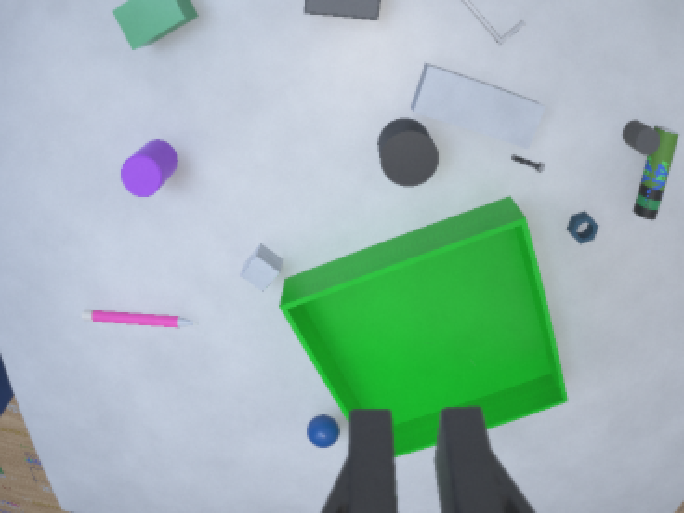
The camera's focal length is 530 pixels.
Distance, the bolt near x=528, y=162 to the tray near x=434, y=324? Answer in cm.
About 14.0 centimetres.

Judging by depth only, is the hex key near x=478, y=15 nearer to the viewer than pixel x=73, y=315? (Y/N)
Y.

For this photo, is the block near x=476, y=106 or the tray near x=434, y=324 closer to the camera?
The block, by the look of it.

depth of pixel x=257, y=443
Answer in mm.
It's 459 millimetres away.

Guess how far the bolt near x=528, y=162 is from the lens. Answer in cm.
Somewhere near 32.9 centimetres.

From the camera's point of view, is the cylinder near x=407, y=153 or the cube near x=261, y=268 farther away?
It would be the cube.

